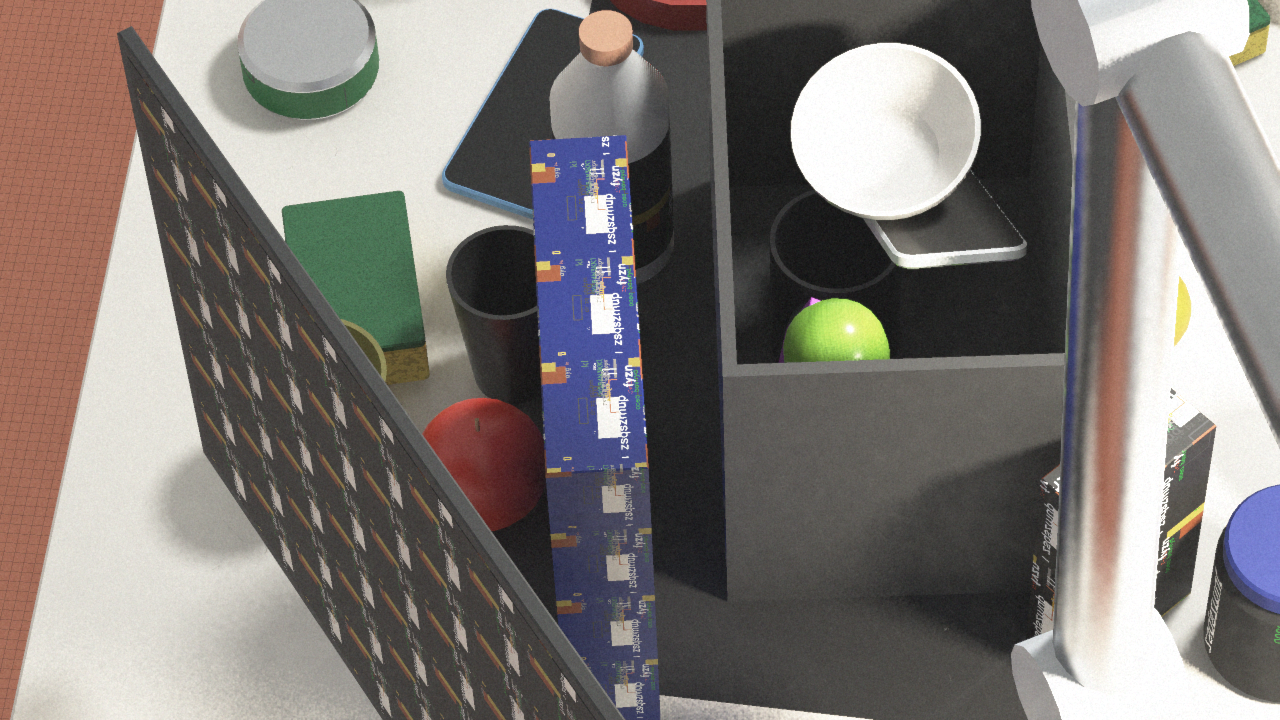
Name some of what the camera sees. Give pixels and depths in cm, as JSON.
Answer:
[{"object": "bowl", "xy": [886, 131], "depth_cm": 230.6}, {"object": "cup", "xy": [498, 310], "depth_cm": 237.8}]

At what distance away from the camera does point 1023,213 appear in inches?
96.18

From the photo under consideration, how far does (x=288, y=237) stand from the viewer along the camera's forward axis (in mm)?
2403

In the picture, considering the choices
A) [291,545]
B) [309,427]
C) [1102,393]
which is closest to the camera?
[1102,393]

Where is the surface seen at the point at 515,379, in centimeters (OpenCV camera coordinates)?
(-7.2, 1.1, 235.1)

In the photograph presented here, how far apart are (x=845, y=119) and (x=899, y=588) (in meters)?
0.267

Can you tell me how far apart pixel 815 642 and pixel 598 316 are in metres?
0.296

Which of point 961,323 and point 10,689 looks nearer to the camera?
point 961,323

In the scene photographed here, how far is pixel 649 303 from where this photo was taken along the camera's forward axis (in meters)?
2.416

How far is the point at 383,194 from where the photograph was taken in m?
2.419

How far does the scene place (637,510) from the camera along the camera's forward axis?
2.051 m

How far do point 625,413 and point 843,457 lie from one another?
18.2 cm

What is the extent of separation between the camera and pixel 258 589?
2.309 m

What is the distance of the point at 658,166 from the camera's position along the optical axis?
2350 mm

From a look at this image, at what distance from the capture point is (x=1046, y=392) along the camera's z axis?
213.3cm

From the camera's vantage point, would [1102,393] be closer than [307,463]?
Yes

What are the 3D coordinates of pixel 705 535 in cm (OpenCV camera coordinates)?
(3.7, 10.0, 232.0)

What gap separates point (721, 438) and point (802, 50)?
23.2 cm
